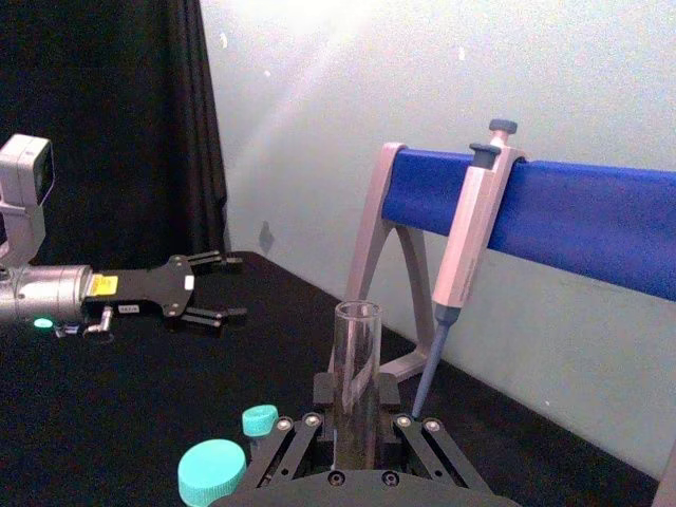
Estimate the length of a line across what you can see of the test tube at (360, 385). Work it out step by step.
True size ~ 1.5 cm
Opposite edges: (334, 385), (377, 385)
Apparent size = 377 - 334 = 43 px
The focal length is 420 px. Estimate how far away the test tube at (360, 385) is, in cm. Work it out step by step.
Distance = focal length * true size / apparent size = 420 * 1.5 / 43 = 14.7 cm
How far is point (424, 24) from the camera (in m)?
0.47
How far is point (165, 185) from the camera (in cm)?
96.0
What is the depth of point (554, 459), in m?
0.37
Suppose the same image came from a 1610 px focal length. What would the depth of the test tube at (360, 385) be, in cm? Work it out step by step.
Distance = focal length * true size / apparent size = 1610 * 1.5 / 43 = 56.2 cm
